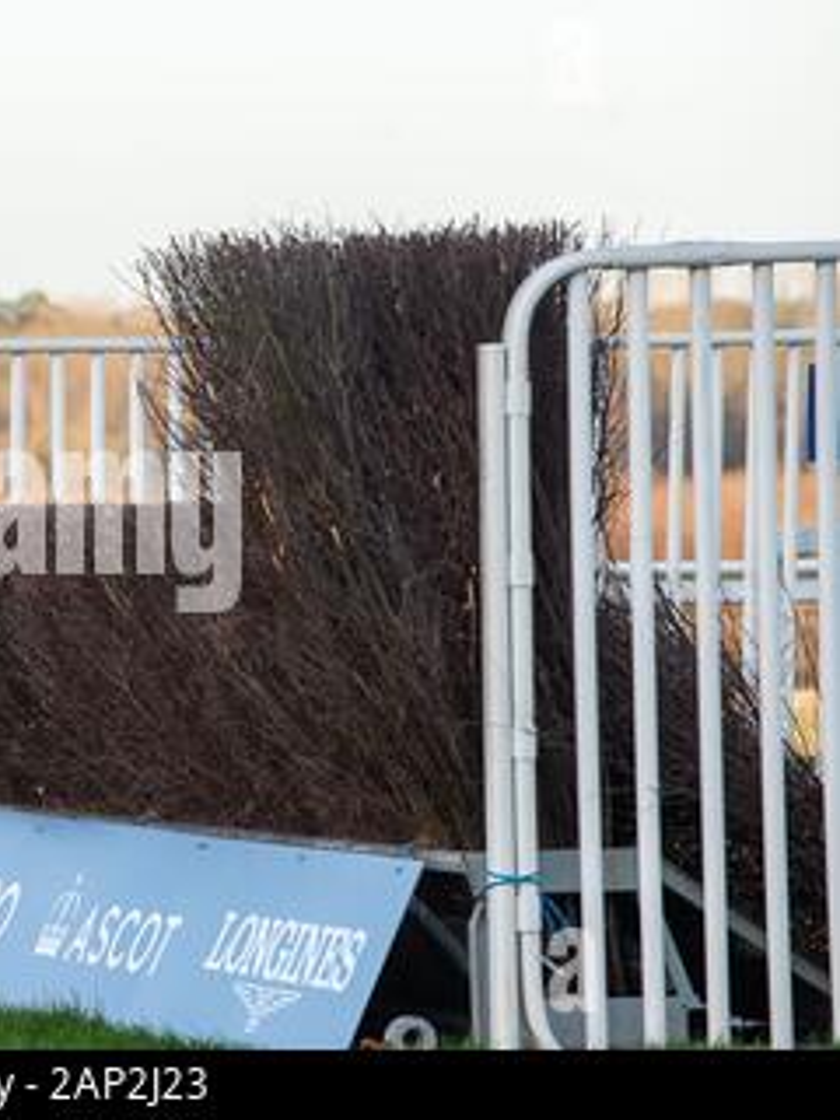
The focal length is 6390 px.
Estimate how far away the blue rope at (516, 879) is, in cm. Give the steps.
Endpoints: (483, 882), (542, 876)
True span ≈ 12.9 cm
Span in pixels = √((542 − 483)² + (882 − 876)²) = 59 px
Depth = focal length × true span / span in pixels = 6390 × 12.9 / 59 = 1397.1 cm
